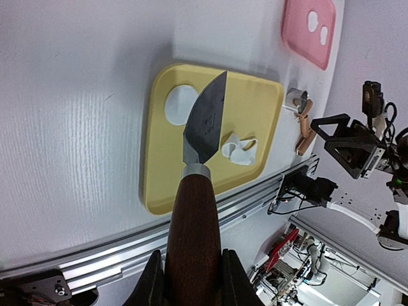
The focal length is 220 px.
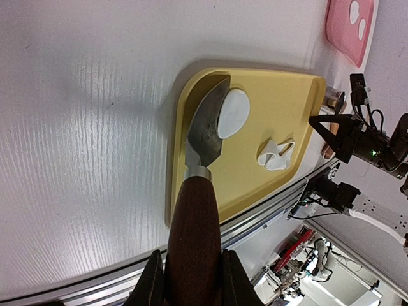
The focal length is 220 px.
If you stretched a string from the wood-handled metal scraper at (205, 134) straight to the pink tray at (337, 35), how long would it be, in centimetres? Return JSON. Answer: {"estimate_cm": 35.3}
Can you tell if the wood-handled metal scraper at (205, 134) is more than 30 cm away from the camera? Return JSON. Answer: {"estimate": false}
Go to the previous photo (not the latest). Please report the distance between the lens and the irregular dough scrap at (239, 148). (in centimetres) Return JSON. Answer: {"estimate_cm": 39.5}
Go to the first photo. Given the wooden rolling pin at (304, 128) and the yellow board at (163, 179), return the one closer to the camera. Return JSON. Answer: {"estimate": "yellow board"}
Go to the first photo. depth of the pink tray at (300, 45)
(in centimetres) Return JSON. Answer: {"estimate_cm": 42.1}
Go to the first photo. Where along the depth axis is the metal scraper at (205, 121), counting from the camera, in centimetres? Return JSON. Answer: {"estimate_cm": 17.6}
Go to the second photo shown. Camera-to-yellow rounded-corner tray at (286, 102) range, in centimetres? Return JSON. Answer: {"estimate_cm": 29.5}
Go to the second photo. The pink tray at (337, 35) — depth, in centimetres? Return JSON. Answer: {"estimate_cm": 31.2}
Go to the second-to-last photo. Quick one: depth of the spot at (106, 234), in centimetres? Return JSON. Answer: {"estimate_cm": 28.2}
